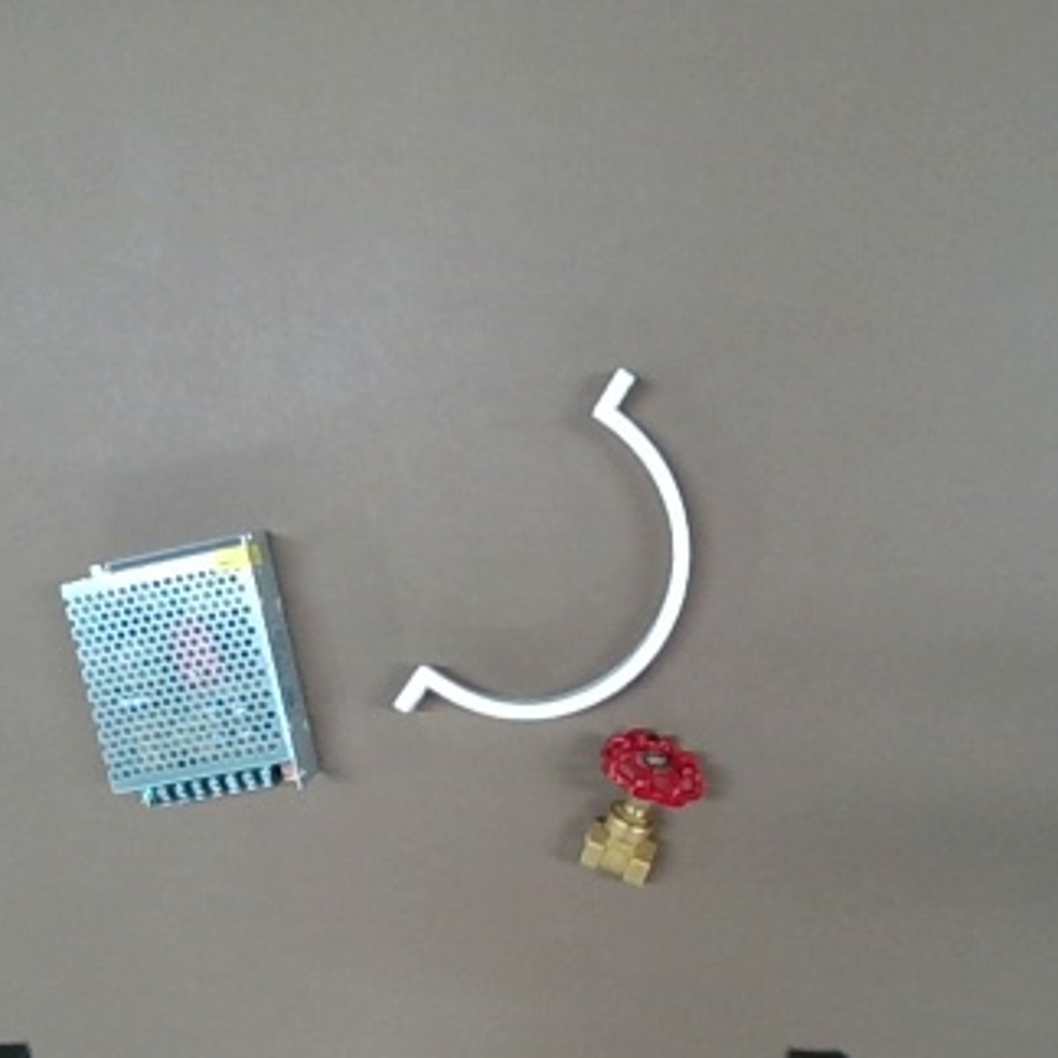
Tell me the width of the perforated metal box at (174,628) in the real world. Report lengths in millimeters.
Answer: It's about 107 millimeters across.
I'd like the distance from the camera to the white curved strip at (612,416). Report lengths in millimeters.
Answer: It's 599 millimeters away.
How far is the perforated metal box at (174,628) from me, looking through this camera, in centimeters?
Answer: About 62.6 centimeters.
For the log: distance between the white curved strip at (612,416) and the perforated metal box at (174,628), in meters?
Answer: I'd say 0.237 meters.
